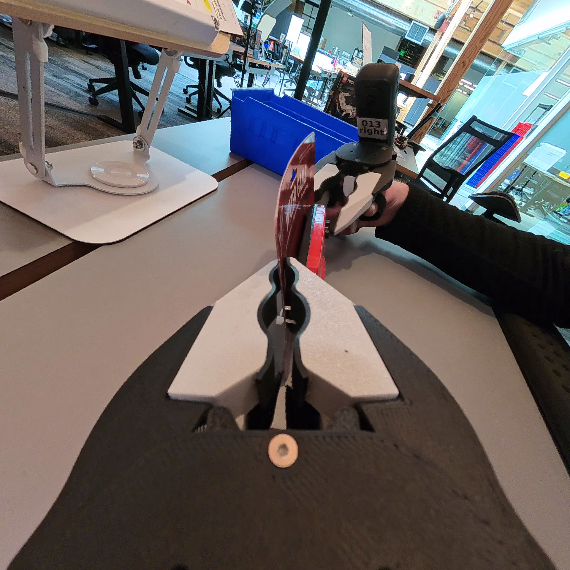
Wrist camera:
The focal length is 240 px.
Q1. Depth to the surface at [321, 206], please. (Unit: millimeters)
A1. 198 mm

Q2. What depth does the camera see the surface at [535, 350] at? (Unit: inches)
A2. 12.6 in

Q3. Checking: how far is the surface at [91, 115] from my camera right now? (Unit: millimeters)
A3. 2039 mm

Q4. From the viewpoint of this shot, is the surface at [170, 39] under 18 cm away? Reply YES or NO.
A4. NO

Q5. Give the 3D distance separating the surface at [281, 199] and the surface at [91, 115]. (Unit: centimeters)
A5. 288.0 cm

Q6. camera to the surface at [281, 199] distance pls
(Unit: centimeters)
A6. 13.1 cm

